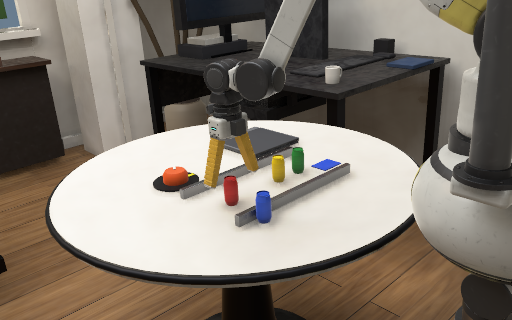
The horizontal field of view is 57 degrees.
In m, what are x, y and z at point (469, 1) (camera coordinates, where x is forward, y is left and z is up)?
(0.735, -0.330, 0.245)

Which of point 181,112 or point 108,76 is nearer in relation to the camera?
point 108,76

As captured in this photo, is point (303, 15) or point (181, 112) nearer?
point (303, 15)

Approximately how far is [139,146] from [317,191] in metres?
0.718

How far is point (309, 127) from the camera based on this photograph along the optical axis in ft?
5.786

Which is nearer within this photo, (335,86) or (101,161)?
(101,161)

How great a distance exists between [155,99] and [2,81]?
1032 mm

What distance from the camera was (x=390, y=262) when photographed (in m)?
2.176

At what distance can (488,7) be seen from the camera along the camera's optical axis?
1.891ft

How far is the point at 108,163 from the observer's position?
1.523 m

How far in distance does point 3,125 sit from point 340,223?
9.733 ft

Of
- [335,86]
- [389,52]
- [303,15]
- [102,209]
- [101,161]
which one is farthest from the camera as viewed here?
[389,52]

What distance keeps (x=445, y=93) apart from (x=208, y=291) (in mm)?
1844

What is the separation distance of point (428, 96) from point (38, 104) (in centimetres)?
265.2

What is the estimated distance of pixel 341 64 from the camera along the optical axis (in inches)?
102.23

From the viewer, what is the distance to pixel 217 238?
1049mm

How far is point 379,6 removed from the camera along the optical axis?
3015 mm

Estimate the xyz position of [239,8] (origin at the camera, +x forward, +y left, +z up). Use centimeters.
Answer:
(322.9, 11.2, 102.8)

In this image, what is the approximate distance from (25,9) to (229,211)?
316.7 centimetres

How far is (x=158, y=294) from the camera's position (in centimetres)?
204.6

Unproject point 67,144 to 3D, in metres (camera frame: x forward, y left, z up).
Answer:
(3.944, 1.563, 0.129)

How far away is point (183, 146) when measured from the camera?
1.639m

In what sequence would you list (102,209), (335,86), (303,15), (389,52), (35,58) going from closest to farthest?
(303,15) < (102,209) < (335,86) < (389,52) < (35,58)
